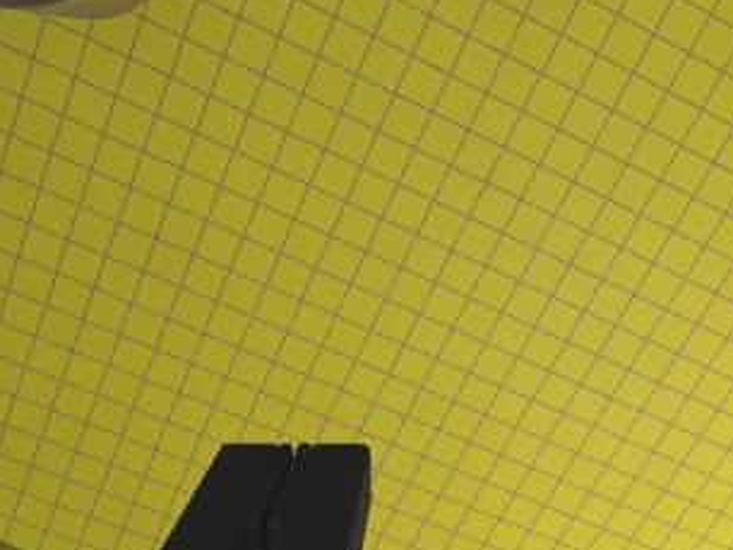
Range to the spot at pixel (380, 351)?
25.9 centimeters
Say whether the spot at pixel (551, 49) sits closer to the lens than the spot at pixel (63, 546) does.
yes
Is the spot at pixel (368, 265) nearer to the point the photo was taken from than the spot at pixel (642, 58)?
no
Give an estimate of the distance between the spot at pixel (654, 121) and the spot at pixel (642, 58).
2.5 centimeters
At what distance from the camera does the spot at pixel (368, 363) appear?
26.2 centimeters
